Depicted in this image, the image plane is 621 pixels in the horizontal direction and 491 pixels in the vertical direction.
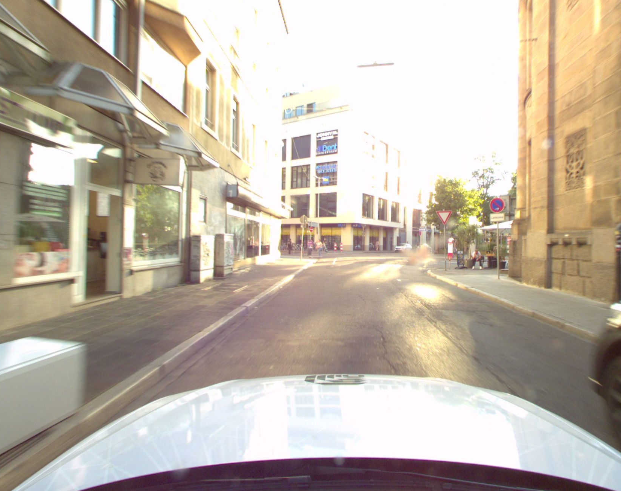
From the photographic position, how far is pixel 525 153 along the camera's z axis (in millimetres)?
14621

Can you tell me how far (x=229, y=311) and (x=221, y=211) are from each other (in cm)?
778

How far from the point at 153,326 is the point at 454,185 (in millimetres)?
43410

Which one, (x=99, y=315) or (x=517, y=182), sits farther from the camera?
(x=517, y=182)

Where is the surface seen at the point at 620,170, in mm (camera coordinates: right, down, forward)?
(7110, -1697, 7947)

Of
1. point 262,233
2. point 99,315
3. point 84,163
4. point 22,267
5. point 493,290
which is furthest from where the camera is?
point 262,233

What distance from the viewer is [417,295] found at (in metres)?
9.97

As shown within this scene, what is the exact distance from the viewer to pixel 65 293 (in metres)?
6.67

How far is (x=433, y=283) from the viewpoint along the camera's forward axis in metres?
13.1

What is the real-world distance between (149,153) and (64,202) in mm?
2944

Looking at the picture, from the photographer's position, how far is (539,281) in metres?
11.3

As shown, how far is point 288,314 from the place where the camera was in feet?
24.7

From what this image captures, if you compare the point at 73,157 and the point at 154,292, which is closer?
the point at 73,157

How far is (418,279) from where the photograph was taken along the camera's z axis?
14.3 metres

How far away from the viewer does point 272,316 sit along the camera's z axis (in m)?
7.40

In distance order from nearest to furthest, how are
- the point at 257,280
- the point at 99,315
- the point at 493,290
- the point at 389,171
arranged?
1. the point at 99,315
2. the point at 493,290
3. the point at 257,280
4. the point at 389,171

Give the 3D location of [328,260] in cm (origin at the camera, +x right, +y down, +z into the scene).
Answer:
(140, 111, 2724)

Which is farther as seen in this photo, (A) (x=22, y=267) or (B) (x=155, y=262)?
(B) (x=155, y=262)

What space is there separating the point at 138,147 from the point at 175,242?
347cm

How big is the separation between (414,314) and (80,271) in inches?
253

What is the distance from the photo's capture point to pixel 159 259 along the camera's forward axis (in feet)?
32.8

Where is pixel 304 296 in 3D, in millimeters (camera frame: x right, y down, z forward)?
(-134, 1342, 9910)

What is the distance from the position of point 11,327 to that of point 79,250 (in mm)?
1787
